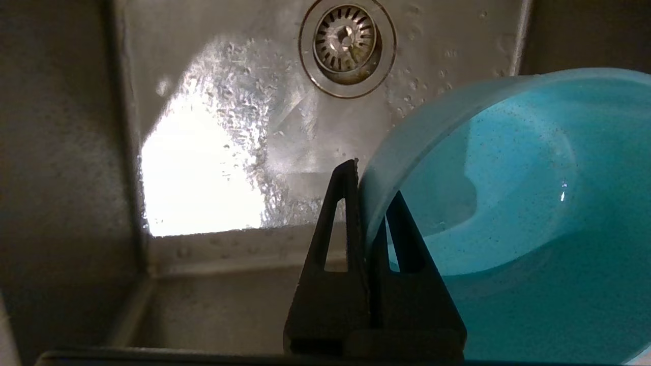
Taking depth into account, point 493,63 and point 313,16 are 26.0 cm apart.
The distance between the lens and point 142,241 is 37.1 cm.
By my estimate, point 587,60 is 35.2 cm from the camera.
Looking through the camera, point 620,290 is about 13.0 cm away.
